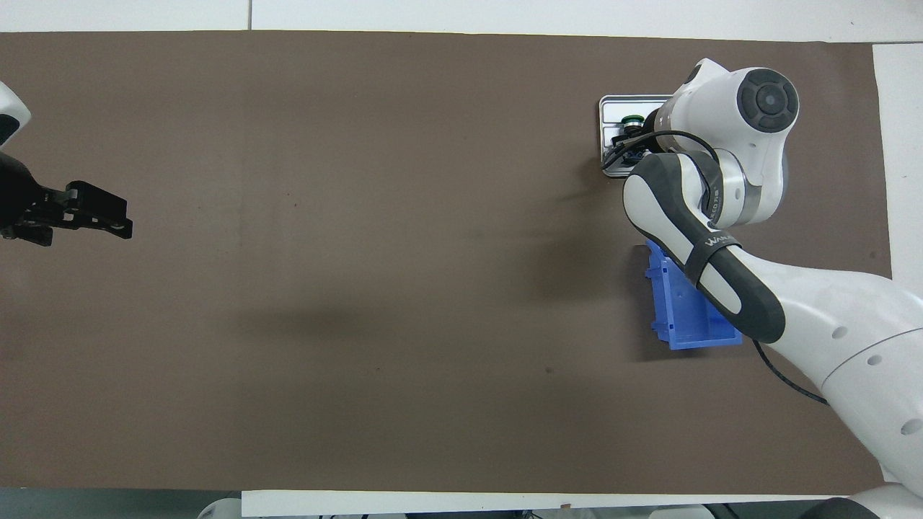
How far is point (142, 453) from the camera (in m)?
0.813
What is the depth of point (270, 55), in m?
0.879
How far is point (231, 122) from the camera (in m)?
0.871
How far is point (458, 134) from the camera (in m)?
0.876
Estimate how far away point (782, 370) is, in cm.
84.2
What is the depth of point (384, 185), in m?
0.868
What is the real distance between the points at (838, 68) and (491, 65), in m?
0.619
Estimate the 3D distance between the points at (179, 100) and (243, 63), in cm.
13.0
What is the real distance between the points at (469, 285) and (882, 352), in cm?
56.0
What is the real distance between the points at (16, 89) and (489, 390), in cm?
99.2
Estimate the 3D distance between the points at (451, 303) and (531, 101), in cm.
38.7
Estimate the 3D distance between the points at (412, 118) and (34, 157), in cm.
66.9
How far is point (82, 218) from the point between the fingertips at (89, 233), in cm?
7.6
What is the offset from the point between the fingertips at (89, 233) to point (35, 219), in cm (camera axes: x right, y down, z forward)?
1.9, -0.8, -9.1
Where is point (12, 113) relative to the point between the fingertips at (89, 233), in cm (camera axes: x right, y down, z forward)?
7.0, -8.3, -17.1
